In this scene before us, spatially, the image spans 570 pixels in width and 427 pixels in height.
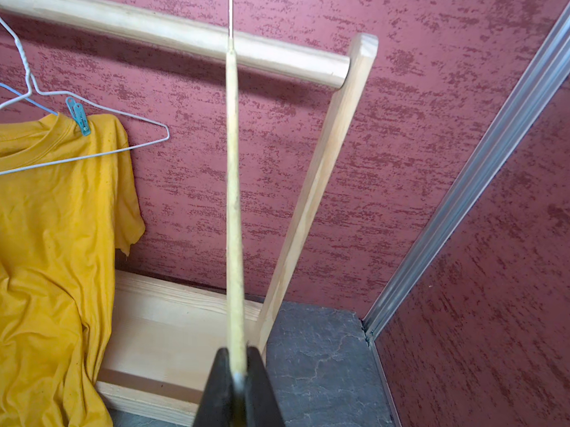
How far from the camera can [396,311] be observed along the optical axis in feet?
2.473

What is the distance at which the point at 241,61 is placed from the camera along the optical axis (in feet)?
0.917

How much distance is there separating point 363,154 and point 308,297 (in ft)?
1.258

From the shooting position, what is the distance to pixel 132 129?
47.6 cm

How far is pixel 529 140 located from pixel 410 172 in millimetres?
163

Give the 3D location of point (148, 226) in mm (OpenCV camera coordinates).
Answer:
(-314, 28, 603)

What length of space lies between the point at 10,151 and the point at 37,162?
0.034m

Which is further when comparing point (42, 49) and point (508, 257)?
point (508, 257)

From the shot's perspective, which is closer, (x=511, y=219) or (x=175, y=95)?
(x=175, y=95)

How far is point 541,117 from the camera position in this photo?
506mm

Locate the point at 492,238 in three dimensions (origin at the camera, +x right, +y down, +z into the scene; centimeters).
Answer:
(34.0, 3.8, 54.8)

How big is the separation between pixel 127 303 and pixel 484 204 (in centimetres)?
74.2

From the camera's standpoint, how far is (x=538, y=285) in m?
0.472

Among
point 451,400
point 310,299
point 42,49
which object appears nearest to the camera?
point 42,49

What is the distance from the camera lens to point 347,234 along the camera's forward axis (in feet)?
2.153

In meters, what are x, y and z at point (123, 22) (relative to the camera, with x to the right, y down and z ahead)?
(-0.160, -0.177, 0.249)

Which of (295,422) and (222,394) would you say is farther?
(295,422)

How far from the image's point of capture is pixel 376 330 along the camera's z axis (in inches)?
31.44

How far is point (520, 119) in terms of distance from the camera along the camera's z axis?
0.516 meters

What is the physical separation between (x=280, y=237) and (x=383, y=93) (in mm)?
327

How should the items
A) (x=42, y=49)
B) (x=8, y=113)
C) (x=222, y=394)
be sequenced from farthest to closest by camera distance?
(x=8, y=113) > (x=42, y=49) > (x=222, y=394)

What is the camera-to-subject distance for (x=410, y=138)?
545 mm

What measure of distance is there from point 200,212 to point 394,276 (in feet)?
1.590
